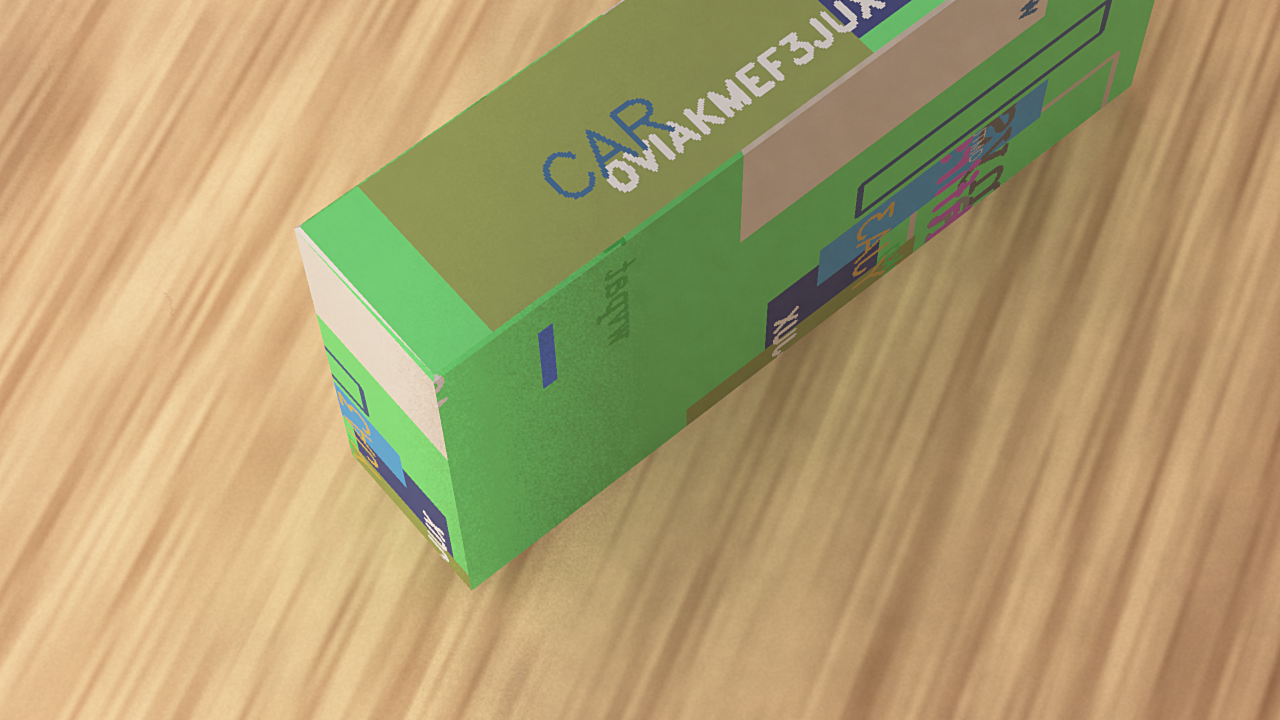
How far is the spot at pixel 1023,428 from me, looking through this camera? 56.0 cm
Determine the distance from the spot at pixel 765,30 to the spot at pixel 450,274. 7.7 cm
How far does the spot at pixel 661,160 lie from the point of view of this shot? 47.9 cm
Camera distance of the spot at pixel 1030,122? 57.1 cm
What is the depth value of the spot at pixel 274,27? 61.0 cm
Give me the depth of the spot at pixel 450,274. 46.9 cm
